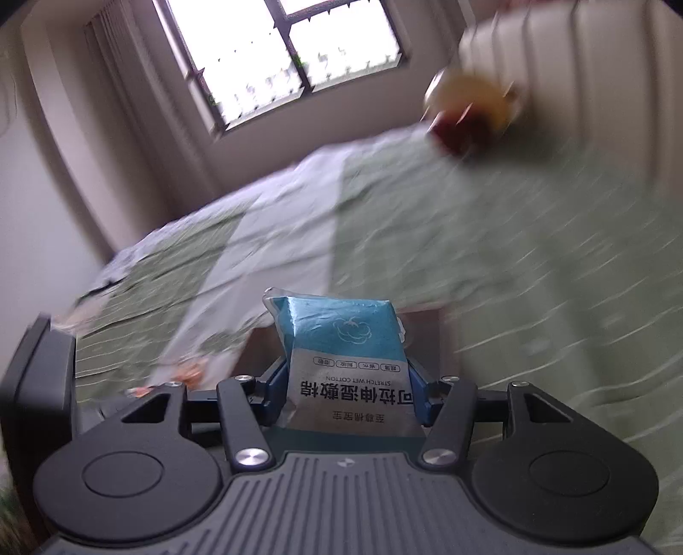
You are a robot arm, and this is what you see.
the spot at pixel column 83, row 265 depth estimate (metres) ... 1.3
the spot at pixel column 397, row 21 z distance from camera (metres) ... 1.4
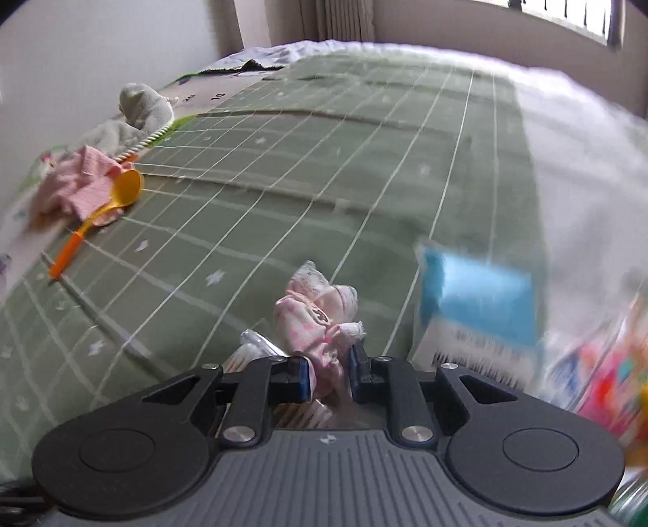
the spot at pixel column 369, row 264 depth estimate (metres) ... 0.2
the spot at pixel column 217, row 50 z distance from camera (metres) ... 1.1
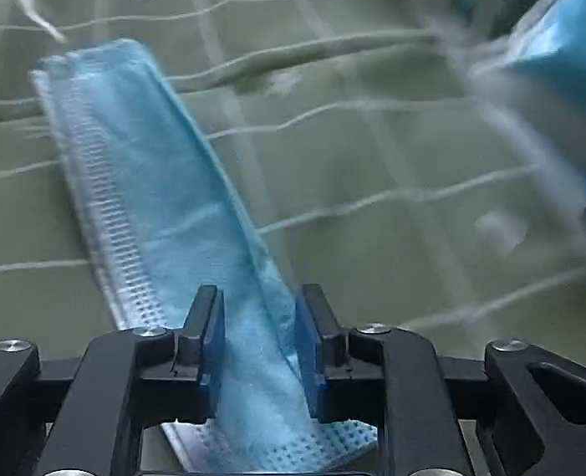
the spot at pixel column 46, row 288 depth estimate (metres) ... 0.2
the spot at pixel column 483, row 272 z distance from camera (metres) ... 0.2
